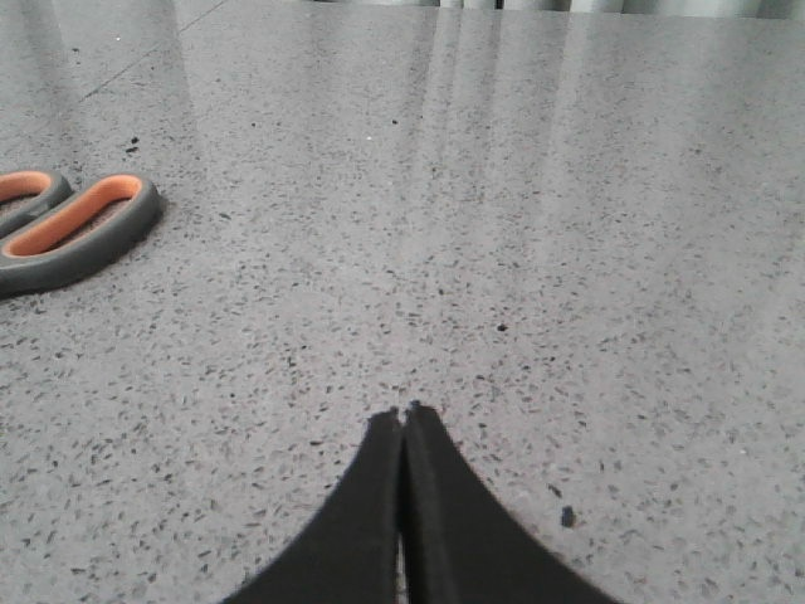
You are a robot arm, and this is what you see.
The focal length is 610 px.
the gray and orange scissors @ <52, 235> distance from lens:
9.3 in.
